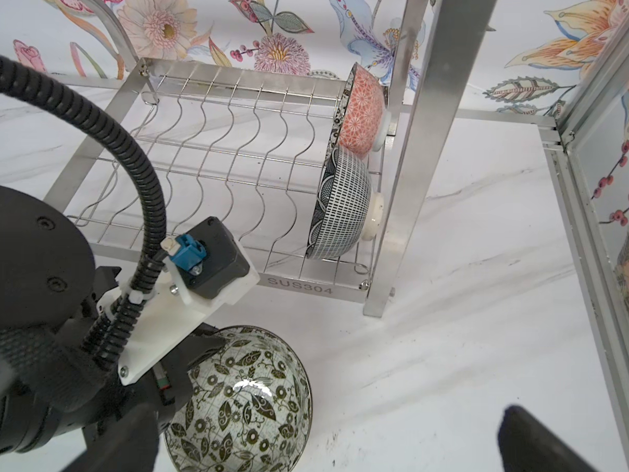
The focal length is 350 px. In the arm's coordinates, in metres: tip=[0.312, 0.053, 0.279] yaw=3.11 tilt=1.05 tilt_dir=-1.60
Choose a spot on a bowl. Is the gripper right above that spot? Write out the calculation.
Bowl: at (235, 438)
Spot straight below the gripper: (323, 456)
Gap right in the image ≈ -0.073 m
Gap up in the image ≈ 0.012 m
Image right, in the arm's axes = (cos(yaw), sin(yaw)) = (cos(3.11), sin(3.11)) = (-1.000, 0.032)
Image up, in the arm's axes = (-sin(yaw), cos(yaw)) = (-0.032, -1.000)
Move = gap right · image right + gap up · image up = -0.073 · (-1.000, 0.032) + 0.012 · (-0.032, -1.000) = (0.073, -0.014) m
New position = tip + move = (0.312, 0.053) + (0.073, -0.014) = (0.385, 0.039) m
Distance to move = √(0.073² + (-0.014)²) = 0.074 m
Lined up (within 0.02 m)? 0.074 ≥ 0.02, so no
